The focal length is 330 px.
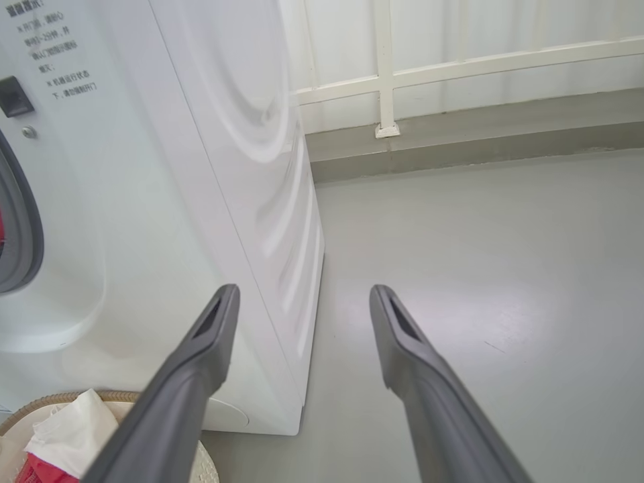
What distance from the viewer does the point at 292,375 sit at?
41.9cm

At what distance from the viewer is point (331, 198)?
3.113ft

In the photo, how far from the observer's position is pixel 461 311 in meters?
0.58

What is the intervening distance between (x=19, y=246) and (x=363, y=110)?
0.98 metres

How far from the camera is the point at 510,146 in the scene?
944 mm

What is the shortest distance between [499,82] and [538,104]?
0.13m

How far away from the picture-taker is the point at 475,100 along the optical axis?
1.09m

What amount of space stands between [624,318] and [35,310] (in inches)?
30.81

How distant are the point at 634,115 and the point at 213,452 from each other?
4.011ft

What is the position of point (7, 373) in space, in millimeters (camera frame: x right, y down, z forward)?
(-419, 177, 394)

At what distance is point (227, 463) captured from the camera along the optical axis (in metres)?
0.43

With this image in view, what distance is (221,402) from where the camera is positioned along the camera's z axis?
36.8cm

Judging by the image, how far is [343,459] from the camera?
41.8 centimetres

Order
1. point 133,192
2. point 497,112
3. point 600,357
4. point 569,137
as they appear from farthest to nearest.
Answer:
point 497,112
point 569,137
point 600,357
point 133,192

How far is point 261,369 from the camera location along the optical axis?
0.32 meters

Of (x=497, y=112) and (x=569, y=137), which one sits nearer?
(x=569, y=137)

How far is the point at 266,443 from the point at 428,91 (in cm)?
107.8

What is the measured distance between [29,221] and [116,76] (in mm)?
175

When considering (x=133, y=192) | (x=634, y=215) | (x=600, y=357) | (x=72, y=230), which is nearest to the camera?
(x=133, y=192)

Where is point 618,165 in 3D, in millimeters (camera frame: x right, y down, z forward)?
(716, -185, 841)

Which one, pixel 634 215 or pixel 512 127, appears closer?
pixel 634 215

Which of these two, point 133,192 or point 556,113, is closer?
point 133,192

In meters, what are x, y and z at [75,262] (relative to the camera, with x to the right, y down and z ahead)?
(-0.217, 0.019, 0.271)
